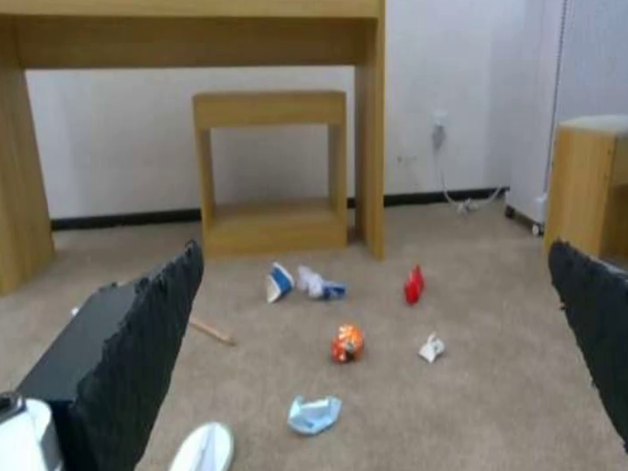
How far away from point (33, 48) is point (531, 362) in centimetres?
192.6

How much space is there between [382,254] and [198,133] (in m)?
0.790

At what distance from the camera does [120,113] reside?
81.33 inches

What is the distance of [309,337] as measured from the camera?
1.204 m

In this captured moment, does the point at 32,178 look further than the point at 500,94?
No

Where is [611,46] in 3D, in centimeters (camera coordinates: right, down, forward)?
(122.9, -58.7, 166.6)

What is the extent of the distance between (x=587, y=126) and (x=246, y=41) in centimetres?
132.5

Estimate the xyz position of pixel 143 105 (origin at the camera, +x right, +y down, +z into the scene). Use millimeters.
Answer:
(-799, -458, 2072)

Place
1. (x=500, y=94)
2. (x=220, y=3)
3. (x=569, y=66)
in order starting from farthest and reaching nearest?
(x=500, y=94) > (x=569, y=66) > (x=220, y=3)

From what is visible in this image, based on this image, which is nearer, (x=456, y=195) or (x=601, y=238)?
(x=601, y=238)

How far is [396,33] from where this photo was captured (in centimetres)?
214.1

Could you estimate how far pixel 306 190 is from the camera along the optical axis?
2218 mm

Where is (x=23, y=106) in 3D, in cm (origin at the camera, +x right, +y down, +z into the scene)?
(-110.9, -36.8, 170.8)

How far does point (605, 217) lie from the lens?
137.3cm

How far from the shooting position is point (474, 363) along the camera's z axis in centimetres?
106.5

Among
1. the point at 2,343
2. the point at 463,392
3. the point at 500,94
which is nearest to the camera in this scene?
the point at 463,392

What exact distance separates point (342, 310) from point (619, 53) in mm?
1434

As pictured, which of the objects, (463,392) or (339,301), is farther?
(339,301)

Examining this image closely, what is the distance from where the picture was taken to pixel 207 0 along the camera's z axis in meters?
1.452

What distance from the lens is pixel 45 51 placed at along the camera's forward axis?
1.714 meters

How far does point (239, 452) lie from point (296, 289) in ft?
2.150

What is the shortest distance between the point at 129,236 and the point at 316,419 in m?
1.440

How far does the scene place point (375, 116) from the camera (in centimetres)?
156.3
